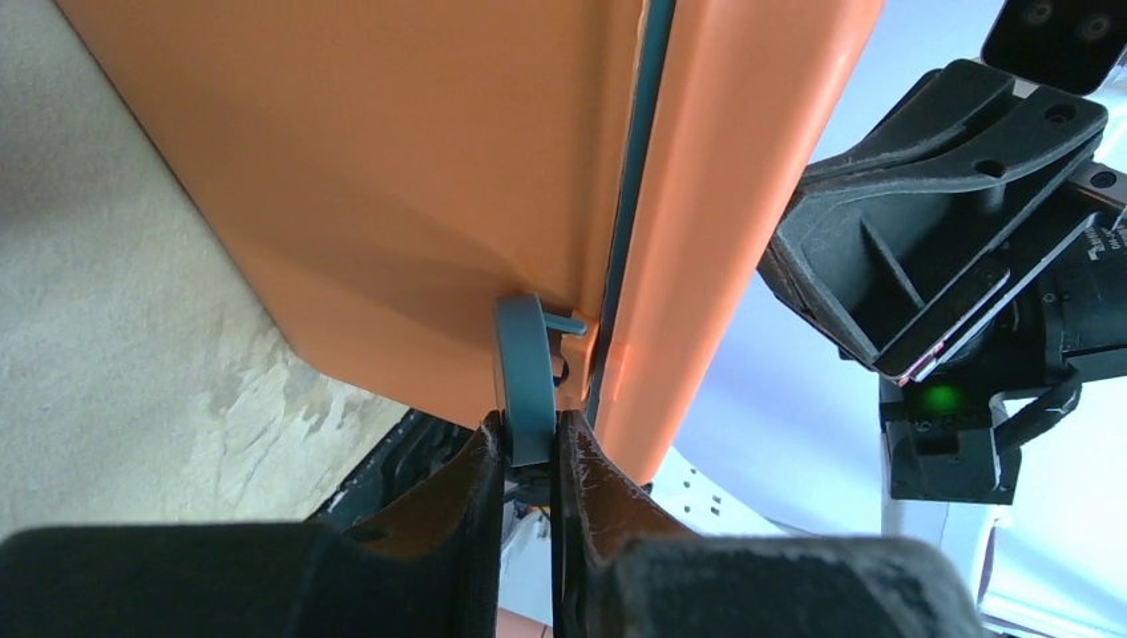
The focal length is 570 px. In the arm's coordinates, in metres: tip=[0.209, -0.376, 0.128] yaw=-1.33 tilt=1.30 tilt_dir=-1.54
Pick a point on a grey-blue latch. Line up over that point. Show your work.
Grey-blue latch: at (522, 378)
Going straight down, the gripper lands at: (150, 313)
Gap right in the image ≈ -0.002 m
Gap up in the image ≈ 0.030 m (measured parallel to the ground, though from here the point appears below the landing spot)
Image right, in the arm's axes = (cos(yaw), sin(yaw)) = (cos(-1.33), sin(-1.33)) = (0.238, -0.971)
Image up, in the arm's axes = (-sin(yaw), cos(yaw)) = (0.971, 0.238)
Move = gap right × image right + gap up × image up = -0.002 × (0.238, -0.971) + 0.030 × (0.971, 0.238) = (0.029, 0.009) m
New position = tip + move = (0.209, -0.376) + (0.029, 0.009) = (0.238, -0.367) m
Distance to move = √(0.029² + 0.009²) = 0.030 m
Already lined up (within 0.02 m)? 0.030 ≥ 0.02, so no
